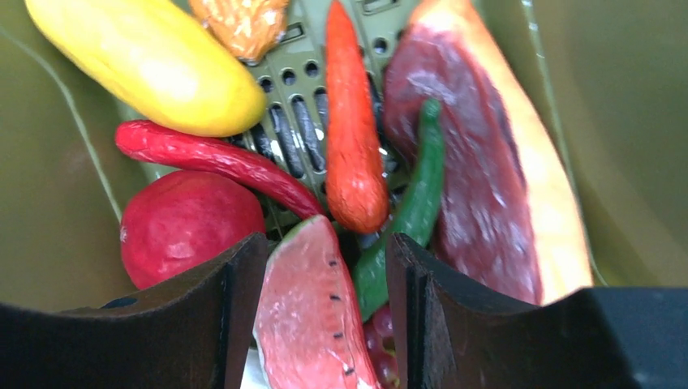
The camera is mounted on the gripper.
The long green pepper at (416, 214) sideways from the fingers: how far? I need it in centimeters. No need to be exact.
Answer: right by 5 centimeters
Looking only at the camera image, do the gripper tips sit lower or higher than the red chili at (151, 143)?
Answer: lower
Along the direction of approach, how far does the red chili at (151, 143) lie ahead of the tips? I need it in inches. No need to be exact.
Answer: 3 inches
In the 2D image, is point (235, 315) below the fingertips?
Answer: yes
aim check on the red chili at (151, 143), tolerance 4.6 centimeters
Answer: no
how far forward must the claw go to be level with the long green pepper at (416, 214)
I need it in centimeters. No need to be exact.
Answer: 3 centimeters
